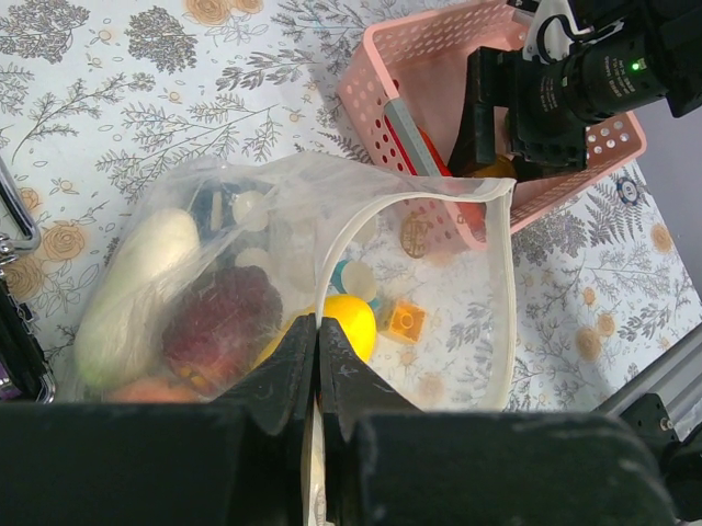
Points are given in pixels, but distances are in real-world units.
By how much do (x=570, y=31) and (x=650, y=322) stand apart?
1.329 feet

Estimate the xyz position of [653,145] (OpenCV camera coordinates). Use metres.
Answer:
(0.418, -0.163, 0.675)

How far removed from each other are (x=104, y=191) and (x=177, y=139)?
73 mm

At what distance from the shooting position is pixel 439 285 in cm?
47.1

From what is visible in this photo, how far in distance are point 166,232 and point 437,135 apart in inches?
12.43

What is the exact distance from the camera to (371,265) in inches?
17.32

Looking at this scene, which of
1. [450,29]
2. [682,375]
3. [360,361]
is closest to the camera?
[360,361]

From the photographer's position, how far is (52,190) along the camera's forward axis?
13.17 inches

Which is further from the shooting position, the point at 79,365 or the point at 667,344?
the point at 667,344

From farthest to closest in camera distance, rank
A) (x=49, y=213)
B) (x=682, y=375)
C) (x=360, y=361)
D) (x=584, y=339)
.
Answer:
(x=682, y=375) → (x=584, y=339) → (x=49, y=213) → (x=360, y=361)

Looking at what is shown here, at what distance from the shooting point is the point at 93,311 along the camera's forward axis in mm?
290

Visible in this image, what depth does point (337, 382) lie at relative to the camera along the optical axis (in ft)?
0.29

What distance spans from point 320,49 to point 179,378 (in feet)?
1.16

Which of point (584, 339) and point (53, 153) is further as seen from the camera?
point (584, 339)

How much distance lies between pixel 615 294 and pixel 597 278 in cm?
3.4

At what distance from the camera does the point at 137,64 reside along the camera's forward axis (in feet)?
1.26

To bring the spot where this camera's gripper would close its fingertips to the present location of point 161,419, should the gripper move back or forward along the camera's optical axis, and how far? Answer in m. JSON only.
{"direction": "back", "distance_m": 0.116}

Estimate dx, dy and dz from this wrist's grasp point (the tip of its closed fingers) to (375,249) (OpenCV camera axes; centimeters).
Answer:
(3.3, -3.3, 29.8)

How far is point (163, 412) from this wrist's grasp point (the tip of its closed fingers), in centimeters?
11.6

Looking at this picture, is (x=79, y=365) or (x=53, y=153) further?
(x=53, y=153)

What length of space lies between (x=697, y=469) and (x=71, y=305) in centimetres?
52.3

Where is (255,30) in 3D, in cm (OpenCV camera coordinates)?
(-9.1, -22.0, 44.1)

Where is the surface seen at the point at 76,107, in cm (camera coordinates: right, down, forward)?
(-21.5, -12.1, 35.4)

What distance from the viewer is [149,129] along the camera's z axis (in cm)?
37.7

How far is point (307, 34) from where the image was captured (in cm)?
46.6

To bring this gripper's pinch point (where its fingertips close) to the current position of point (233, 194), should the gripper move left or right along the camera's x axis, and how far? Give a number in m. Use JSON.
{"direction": "left", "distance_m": 0.071}

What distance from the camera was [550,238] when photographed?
55.6cm
